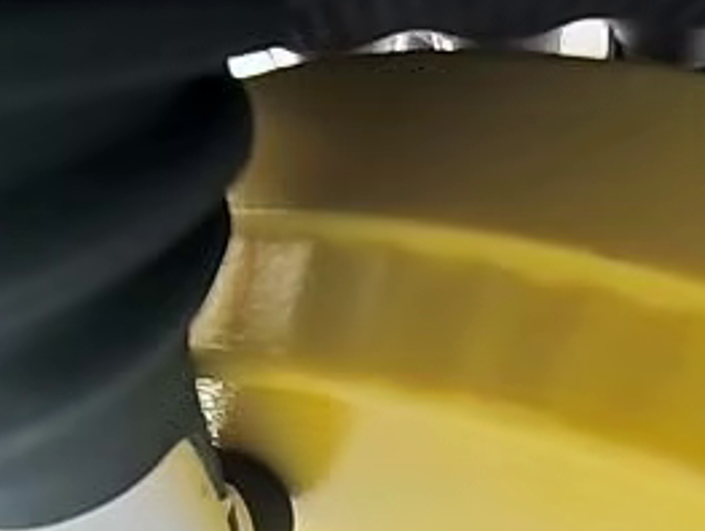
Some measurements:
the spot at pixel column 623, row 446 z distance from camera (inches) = 3.1
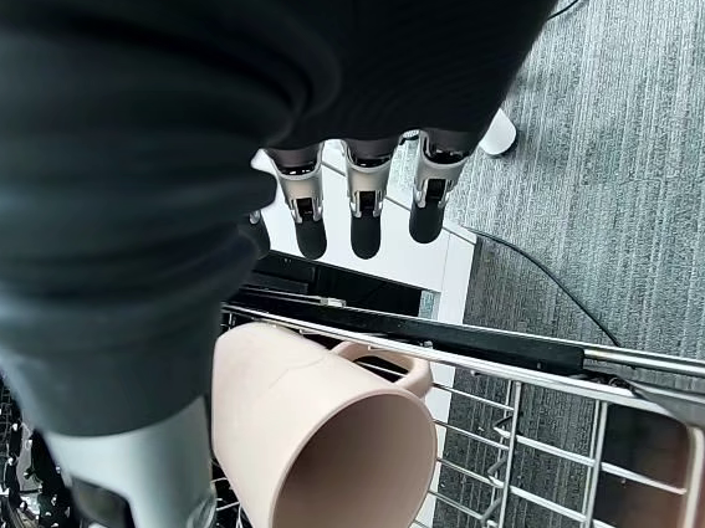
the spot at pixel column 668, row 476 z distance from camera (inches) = 5.5
